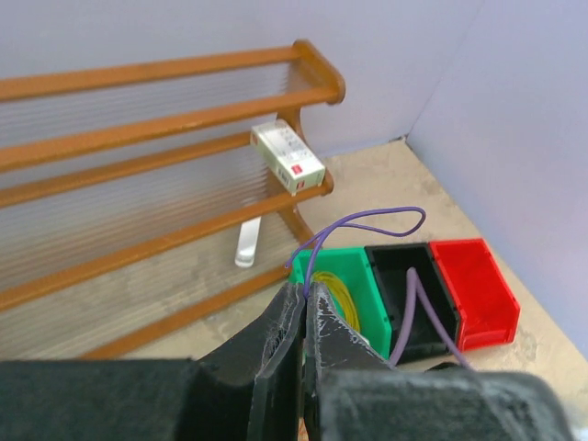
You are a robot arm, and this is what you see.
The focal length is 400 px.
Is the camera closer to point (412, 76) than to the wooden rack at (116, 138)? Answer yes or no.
No.
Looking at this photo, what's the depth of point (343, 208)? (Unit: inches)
30.3
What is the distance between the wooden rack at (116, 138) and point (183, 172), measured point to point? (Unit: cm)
22.7
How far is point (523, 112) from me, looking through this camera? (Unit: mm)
701
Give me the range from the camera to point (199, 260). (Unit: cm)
64.1
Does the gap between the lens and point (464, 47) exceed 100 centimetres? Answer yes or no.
No.
